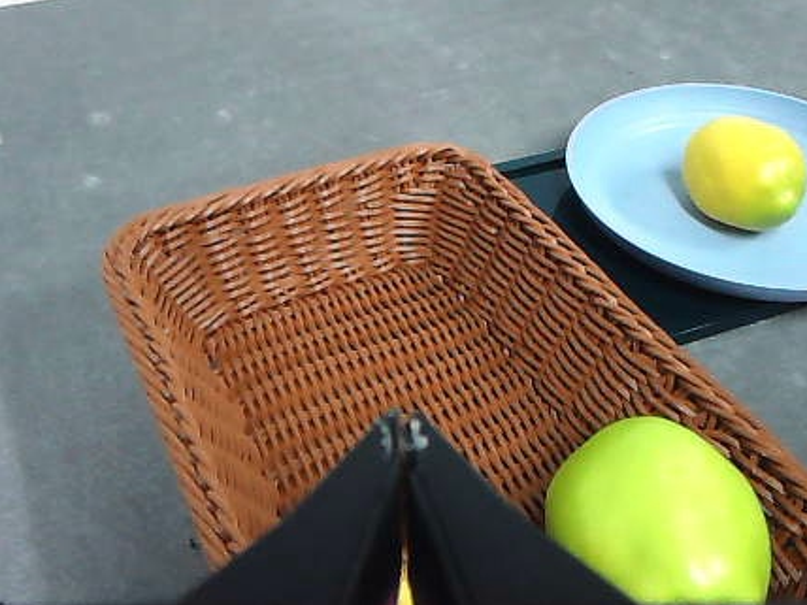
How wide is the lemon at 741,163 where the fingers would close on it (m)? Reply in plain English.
The real width of the lemon at 741,163 is roughly 0.066 metres.

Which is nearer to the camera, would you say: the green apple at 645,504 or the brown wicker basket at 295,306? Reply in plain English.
Out of the green apple at 645,504 and the brown wicker basket at 295,306, closest to the camera is the green apple.

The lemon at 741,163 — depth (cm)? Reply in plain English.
From the lens, the lemon at 741,163 is about 45.6 centimetres away.

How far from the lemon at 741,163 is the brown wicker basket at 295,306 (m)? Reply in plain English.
The Euclidean distance from the brown wicker basket at 295,306 to the lemon at 741,163 measures 0.247 metres.

